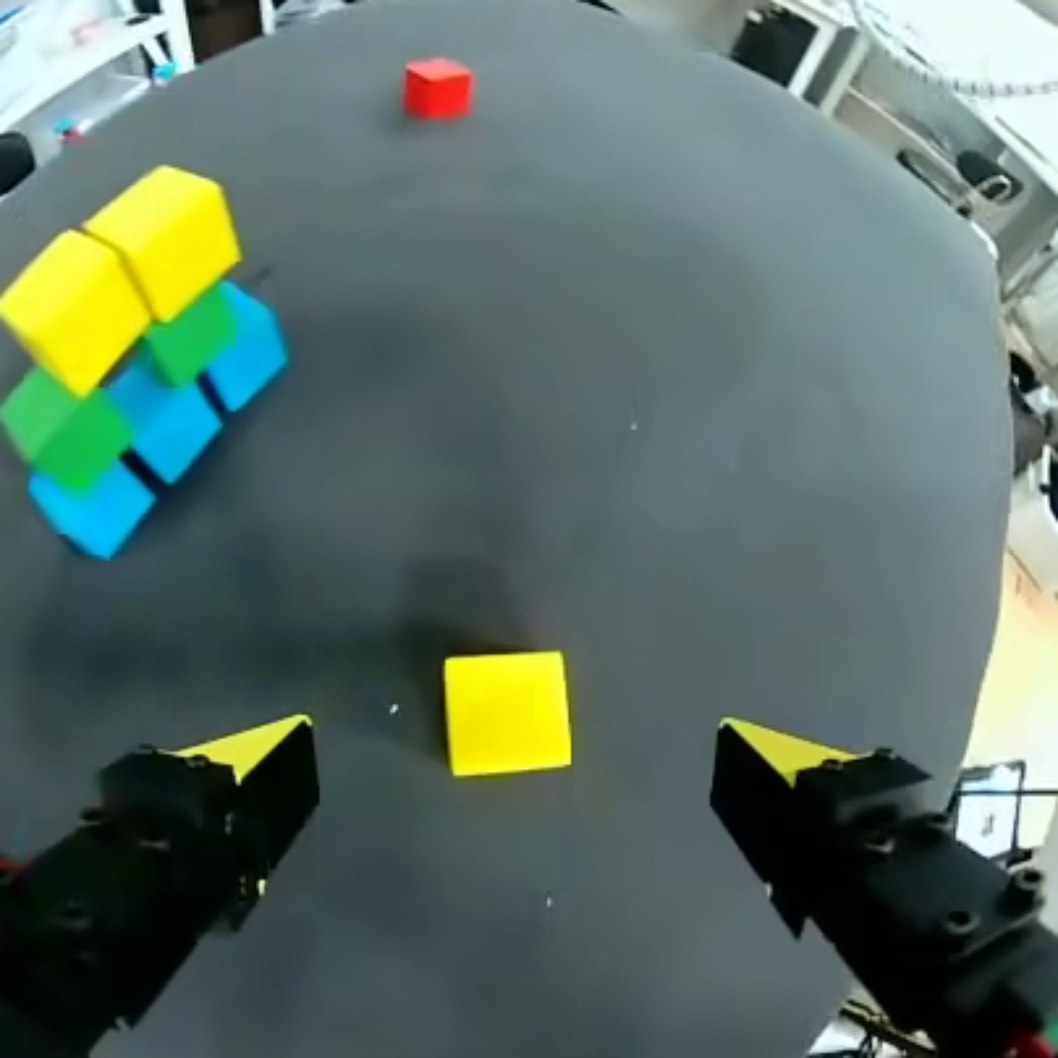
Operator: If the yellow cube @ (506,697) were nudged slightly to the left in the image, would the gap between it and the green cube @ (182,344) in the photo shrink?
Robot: yes
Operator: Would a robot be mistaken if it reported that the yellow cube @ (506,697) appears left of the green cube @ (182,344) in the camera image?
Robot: yes
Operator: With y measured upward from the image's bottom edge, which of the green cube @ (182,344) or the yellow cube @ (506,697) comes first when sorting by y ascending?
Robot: the yellow cube
